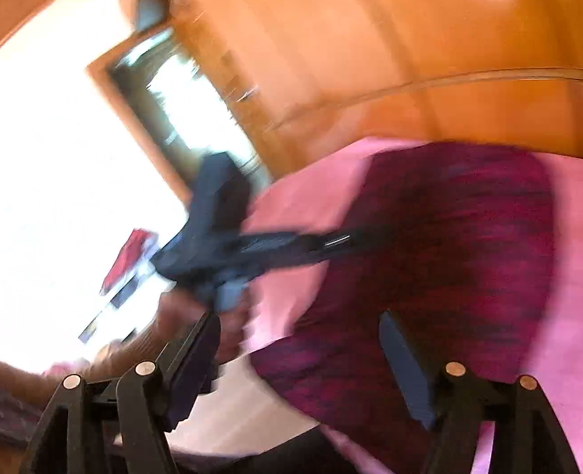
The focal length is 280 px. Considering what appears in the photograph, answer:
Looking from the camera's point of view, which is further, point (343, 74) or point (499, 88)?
point (343, 74)

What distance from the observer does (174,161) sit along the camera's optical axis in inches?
83.01

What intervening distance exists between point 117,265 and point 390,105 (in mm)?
2120

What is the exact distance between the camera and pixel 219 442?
1.019 metres

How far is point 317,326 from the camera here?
0.335 m

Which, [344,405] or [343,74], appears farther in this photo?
[343,74]

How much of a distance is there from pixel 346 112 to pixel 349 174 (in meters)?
0.323

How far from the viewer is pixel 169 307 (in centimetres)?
21.4

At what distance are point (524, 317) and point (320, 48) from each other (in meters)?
0.818

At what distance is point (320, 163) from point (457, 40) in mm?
488

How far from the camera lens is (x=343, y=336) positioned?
0.303m

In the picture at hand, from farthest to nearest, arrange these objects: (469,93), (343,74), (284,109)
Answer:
(284,109) > (343,74) > (469,93)

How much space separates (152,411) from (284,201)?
62.1 centimetres

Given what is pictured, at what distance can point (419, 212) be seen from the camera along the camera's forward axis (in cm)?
39.1

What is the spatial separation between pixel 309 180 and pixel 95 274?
2071mm

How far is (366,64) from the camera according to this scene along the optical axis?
2.025ft

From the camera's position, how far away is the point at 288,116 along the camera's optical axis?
105.7 centimetres

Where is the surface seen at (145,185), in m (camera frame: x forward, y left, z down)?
(2.085, 1.237, -0.443)

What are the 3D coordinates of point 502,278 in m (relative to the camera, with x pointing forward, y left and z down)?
(0.236, -0.231, 0.044)

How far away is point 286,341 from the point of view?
343mm

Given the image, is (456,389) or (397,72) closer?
(456,389)

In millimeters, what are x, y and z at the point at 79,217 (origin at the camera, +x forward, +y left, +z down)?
(1744, 1713, -172)

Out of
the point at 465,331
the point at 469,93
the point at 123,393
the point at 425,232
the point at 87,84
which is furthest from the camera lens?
the point at 87,84
